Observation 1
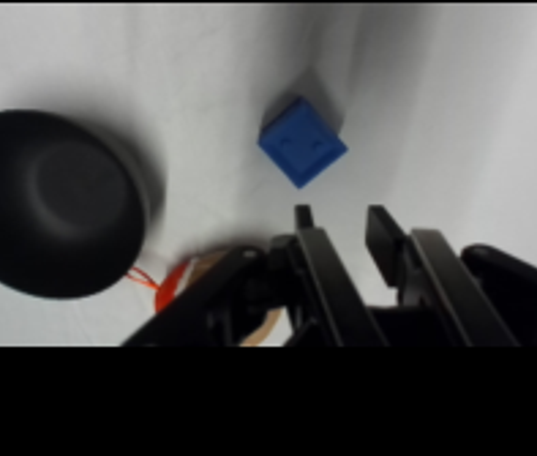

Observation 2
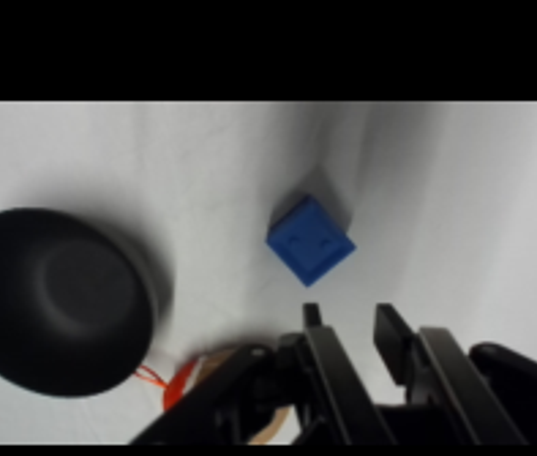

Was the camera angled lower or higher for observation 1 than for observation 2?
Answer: Lower.
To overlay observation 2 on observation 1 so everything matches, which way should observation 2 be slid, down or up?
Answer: Up.
